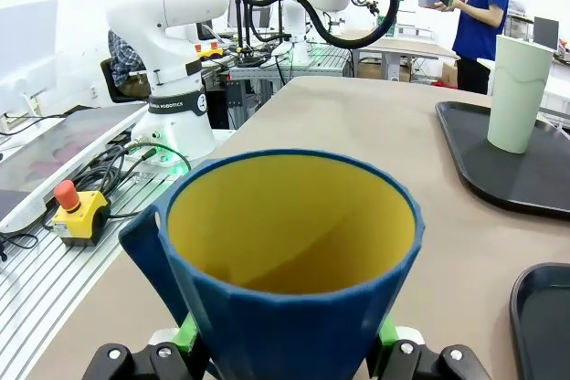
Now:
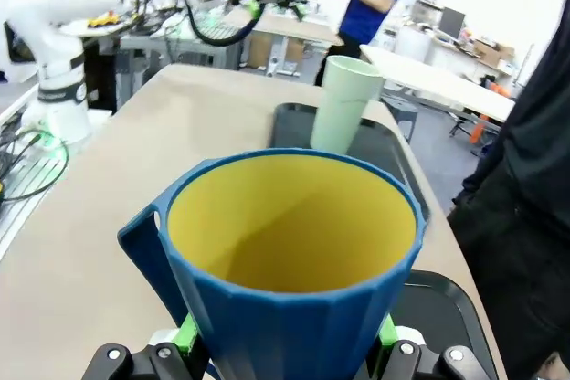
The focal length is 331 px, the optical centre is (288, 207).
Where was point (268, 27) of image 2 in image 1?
[382, 47]
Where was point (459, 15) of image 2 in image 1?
[553, 24]
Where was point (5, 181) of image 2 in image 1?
[111, 197]
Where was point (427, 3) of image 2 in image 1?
[518, 16]
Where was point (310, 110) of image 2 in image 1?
[470, 108]
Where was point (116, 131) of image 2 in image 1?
[255, 131]
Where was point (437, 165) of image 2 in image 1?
hidden
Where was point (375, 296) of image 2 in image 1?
on the gripper
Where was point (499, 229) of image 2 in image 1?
out of view
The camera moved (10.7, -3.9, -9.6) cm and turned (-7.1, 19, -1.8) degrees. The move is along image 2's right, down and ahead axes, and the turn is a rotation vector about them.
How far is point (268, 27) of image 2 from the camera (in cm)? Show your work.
Match in image 1: (382, 47)
Lens distortion: too large to triangulate
Estimated depth ≈ 141.5 cm
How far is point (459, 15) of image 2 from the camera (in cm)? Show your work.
Match in image 1: (553, 24)
Lens distortion: too large to triangulate
Estimated depth ≈ 291.7 cm
